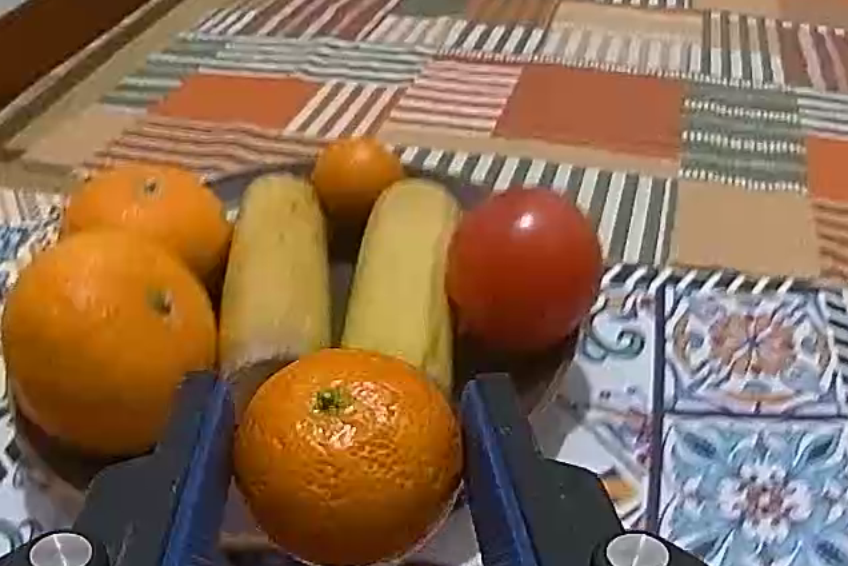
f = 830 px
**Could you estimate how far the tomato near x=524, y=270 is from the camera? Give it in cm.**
The camera is 23.0 centimetres from the tomato near x=524, y=270.

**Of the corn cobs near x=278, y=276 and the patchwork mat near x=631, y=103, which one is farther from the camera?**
the patchwork mat

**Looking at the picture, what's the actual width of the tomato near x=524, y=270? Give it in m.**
I'd put it at 0.046 metres.

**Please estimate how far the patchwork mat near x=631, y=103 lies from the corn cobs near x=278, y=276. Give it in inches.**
roughly 25.2 inches

